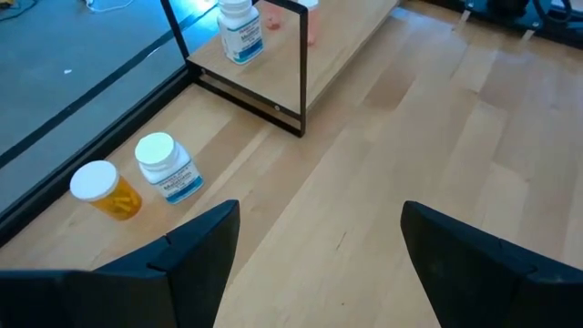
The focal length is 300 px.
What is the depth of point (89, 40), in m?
1.80
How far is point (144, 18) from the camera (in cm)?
191.7
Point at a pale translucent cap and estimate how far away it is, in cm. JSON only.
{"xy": [96, 177], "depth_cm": 29.6}
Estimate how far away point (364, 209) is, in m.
0.35
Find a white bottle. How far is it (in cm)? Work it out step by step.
Location: (168, 169)
Edge pixels: (146, 179), (187, 152)
Size in the image = √((187 − 146)² + (179 − 152)²) = 49 px
True size ≈ 4.9 cm
Distance from the camera = focal length × true size / size in the image = 300 × 4.9 / 49 = 30.0 cm
